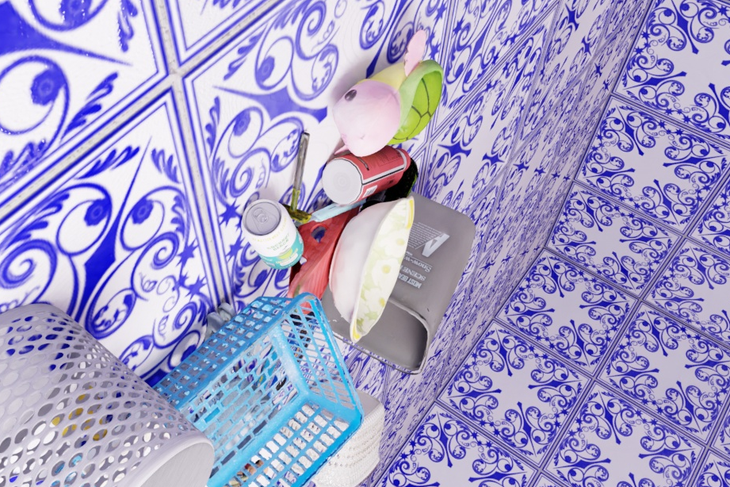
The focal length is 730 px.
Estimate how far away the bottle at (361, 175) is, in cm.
98.8
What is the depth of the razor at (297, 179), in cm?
85.0
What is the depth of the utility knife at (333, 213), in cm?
92.6
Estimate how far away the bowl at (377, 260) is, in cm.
96.7
